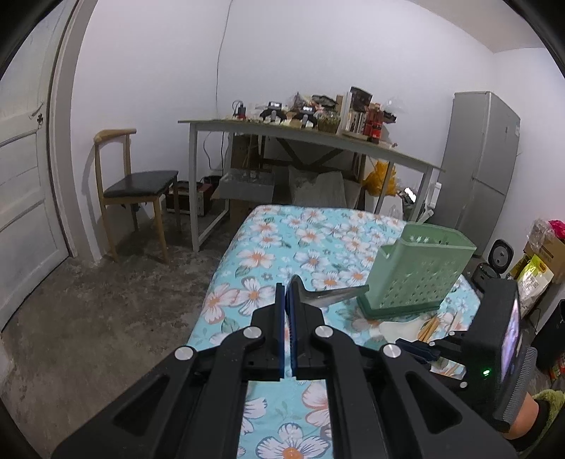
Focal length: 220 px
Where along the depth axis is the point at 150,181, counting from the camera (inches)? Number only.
36.9
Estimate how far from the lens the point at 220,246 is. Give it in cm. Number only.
126.3
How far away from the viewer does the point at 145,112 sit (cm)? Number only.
102.3
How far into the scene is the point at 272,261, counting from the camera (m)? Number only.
0.390
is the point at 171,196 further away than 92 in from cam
No
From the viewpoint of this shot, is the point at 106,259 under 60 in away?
Yes
